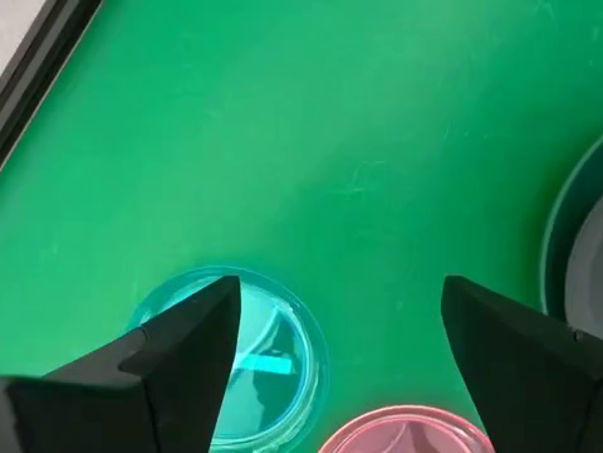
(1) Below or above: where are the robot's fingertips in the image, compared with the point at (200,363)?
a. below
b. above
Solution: b. above
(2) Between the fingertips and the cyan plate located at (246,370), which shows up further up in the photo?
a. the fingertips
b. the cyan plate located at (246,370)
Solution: a. the fingertips
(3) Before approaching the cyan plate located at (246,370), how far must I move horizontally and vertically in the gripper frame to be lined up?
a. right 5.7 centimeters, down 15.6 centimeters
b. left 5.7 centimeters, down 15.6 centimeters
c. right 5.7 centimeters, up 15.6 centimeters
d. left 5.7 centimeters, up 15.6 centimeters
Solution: b. left 5.7 centimeters, down 15.6 centimeters
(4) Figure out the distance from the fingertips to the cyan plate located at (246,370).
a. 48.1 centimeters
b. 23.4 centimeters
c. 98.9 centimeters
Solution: b. 23.4 centimeters
